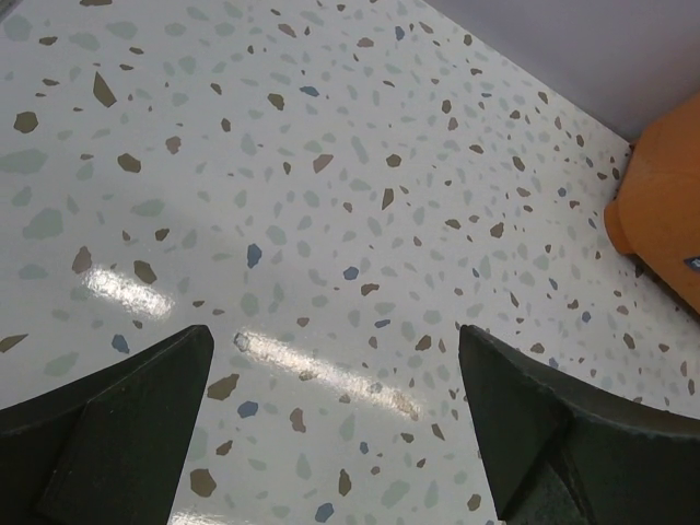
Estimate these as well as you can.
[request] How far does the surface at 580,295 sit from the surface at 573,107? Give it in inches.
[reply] Around 10.8 inches.
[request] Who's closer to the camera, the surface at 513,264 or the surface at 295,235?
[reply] The surface at 295,235.
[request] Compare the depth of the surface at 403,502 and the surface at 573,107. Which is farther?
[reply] The surface at 573,107.
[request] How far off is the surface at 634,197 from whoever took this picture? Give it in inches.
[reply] Around 20.1 inches.
